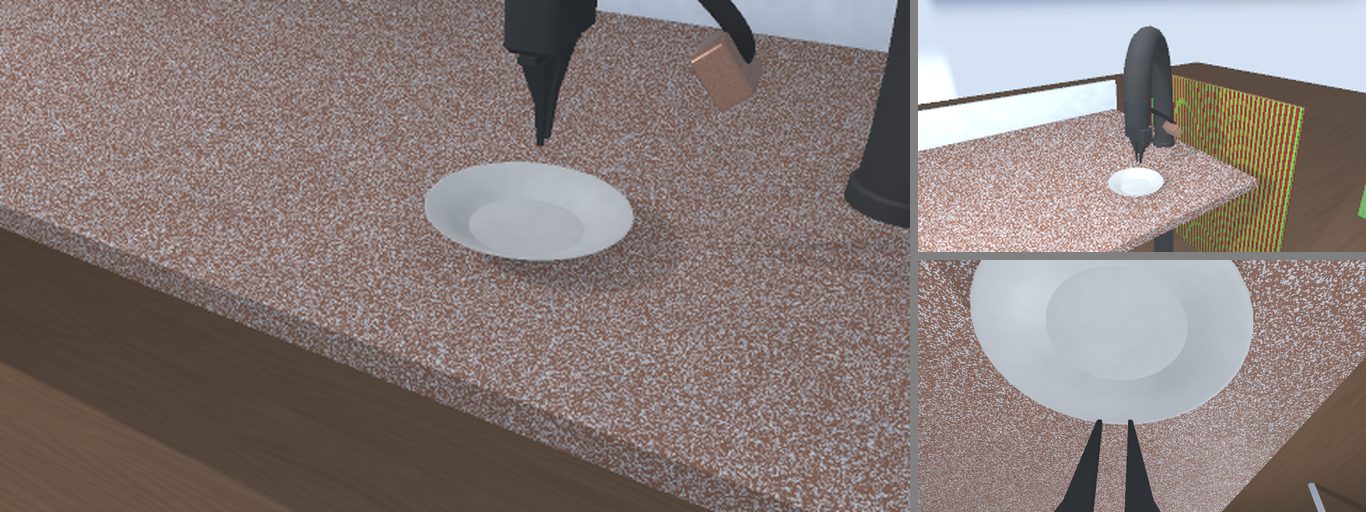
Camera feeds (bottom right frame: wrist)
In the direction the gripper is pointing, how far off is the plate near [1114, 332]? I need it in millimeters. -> 77 millimeters
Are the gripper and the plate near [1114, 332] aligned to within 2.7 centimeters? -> yes
